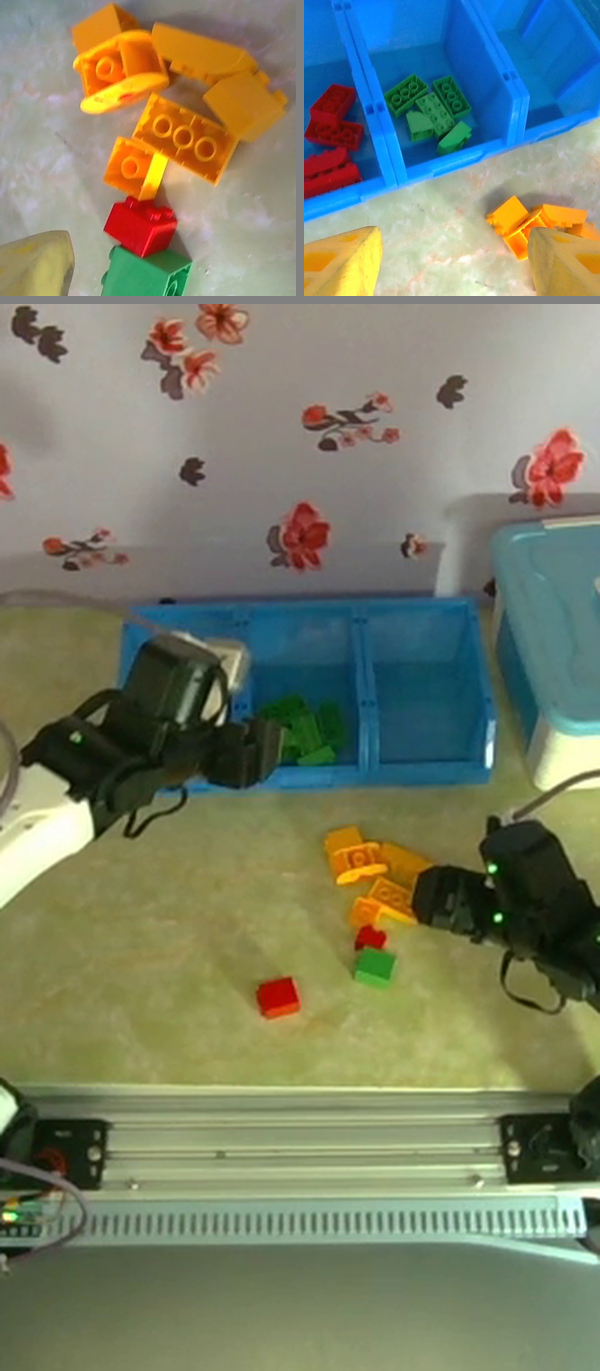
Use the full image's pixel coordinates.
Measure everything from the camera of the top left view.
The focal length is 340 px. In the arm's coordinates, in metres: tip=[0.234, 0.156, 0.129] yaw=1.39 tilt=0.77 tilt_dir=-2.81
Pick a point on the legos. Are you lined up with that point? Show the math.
Legos: at (185, 135)
Going straight down, the gripper lands at: (281, 211)
Offset right in the picture ≈ -0.050 m
Offset up in the picture ≈ 0.046 m
Picture right, in the arm's axes = (cos(yaw), sin(yaw)) = (cos(1.39), sin(1.39)) = (0.180, 0.984)
Picture up, in the arm's axes = (-sin(yaw), cos(yaw)) = (-0.984, 0.180)
Move = offset right × picture right + offset up × picture up = -0.050 × (0.180, 0.984) + 0.046 × (-0.984, 0.180) = (-0.054, -0.041) m
Goal = tip + move = (0.234, 0.156) + (-0.054, -0.041) = (0.180, 0.115) m
Distance to move = √((-0.054)² + (-0.041)²) = 0.068 m
Lined up (within 0.02 m)? 0.068 ≥ 0.02, so no
